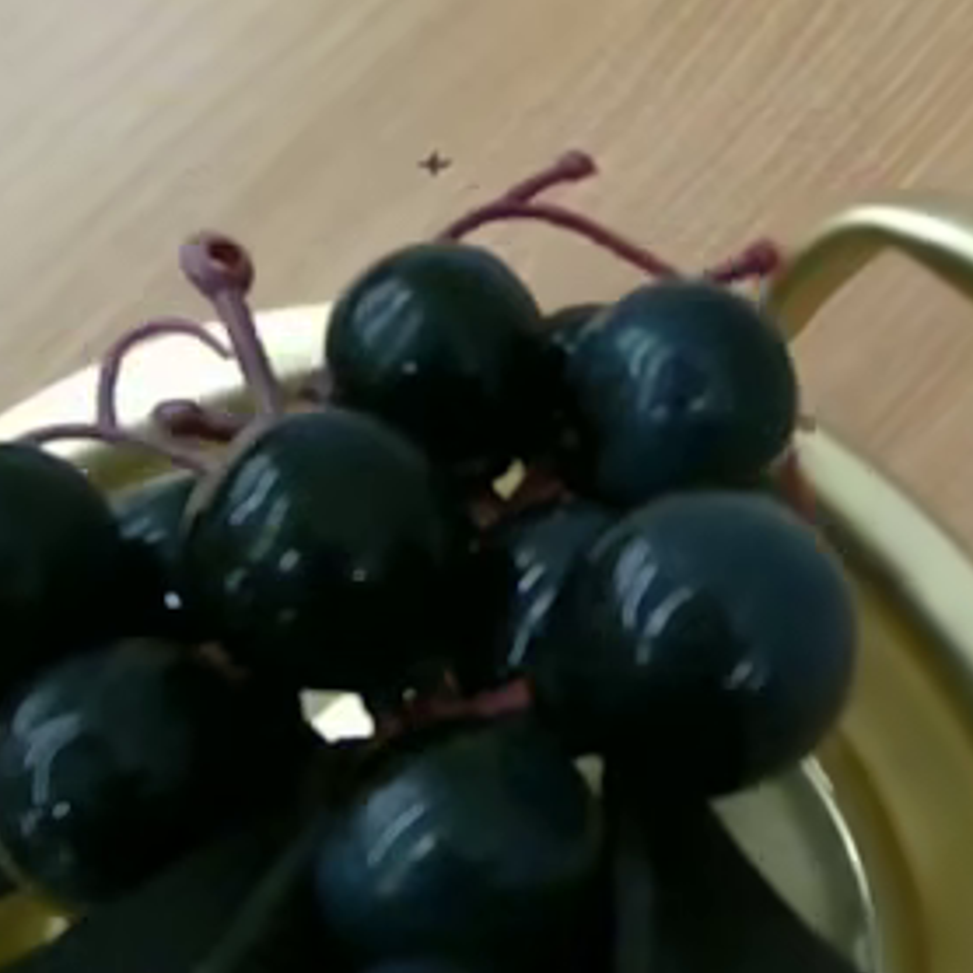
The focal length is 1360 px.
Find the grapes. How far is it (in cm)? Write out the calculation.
Location: (369, 586)
Opposite edges: (299, 685), (338, 411)
Apparent size = √((338 - 299)² + (685 - 411)²) = 277 px
True size ≈ 2.2 cm
Depth = focal length · true size / apparent size = 1360 · 2.2 / 277 = 10.8 cm
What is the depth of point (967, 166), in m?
0.238
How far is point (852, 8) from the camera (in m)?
0.249
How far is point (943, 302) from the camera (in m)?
0.230
